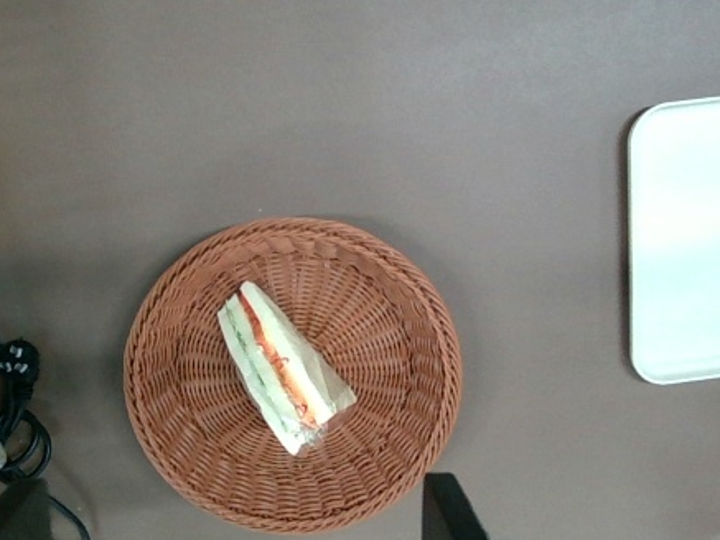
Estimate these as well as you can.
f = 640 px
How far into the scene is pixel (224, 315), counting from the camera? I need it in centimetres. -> ~54.6 centimetres
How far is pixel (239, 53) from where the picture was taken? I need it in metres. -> ~0.539 metres
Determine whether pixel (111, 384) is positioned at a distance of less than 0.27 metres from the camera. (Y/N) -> N
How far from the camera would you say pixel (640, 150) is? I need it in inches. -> ~23.0 inches
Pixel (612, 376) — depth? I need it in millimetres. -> ~638 millimetres
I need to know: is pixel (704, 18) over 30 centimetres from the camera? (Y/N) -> Y
